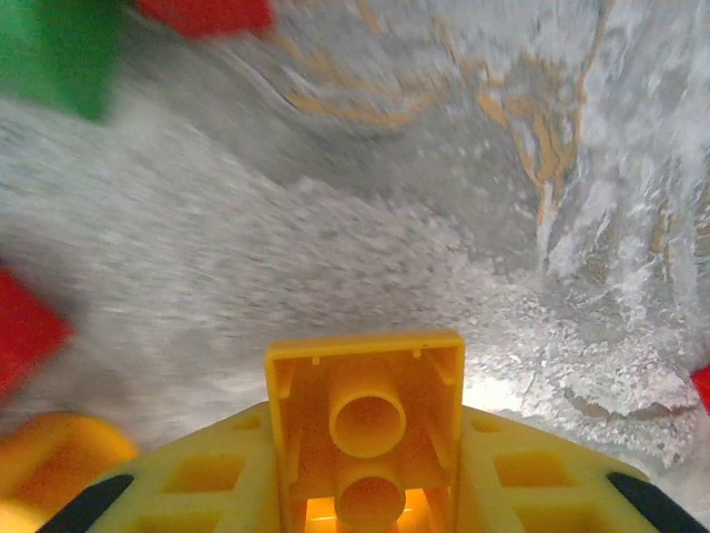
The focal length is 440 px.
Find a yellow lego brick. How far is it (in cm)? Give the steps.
Pixel: (353, 478)
Endpoints: (274, 431), (459, 431)
Size in the image = 459 - 274 = 185 px
Physical size ≈ 3.0 cm
Distance from the camera = focal length × physical size / size in the image = 440 × 3.0 / 185 = 7.1 cm
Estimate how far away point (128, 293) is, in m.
0.105
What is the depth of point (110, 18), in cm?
8.8
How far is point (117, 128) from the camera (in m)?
0.097
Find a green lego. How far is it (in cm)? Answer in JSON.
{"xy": [58, 43], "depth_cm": 7.5}
